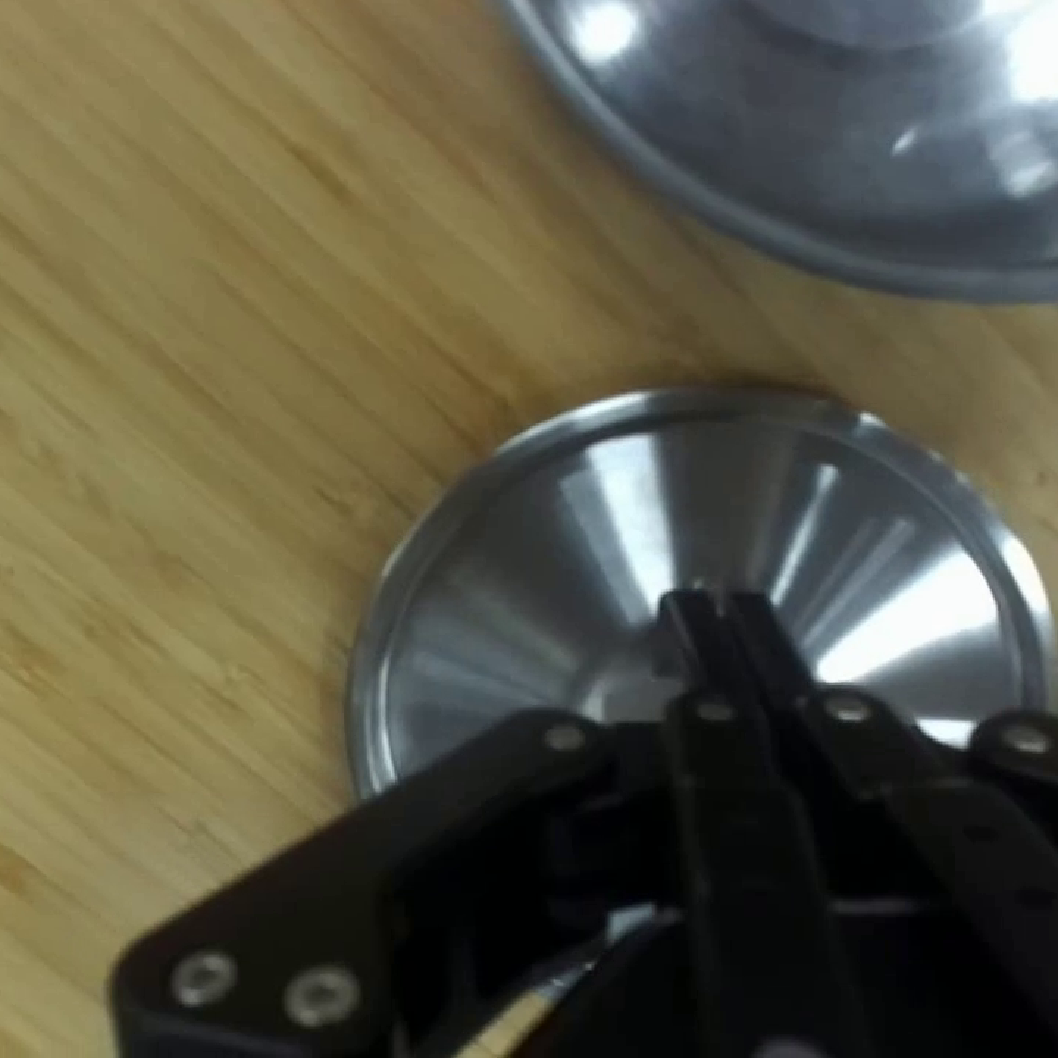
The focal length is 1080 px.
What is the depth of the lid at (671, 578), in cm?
17.4
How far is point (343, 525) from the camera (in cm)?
18.1
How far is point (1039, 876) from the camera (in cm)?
9.1
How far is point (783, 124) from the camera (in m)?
0.154
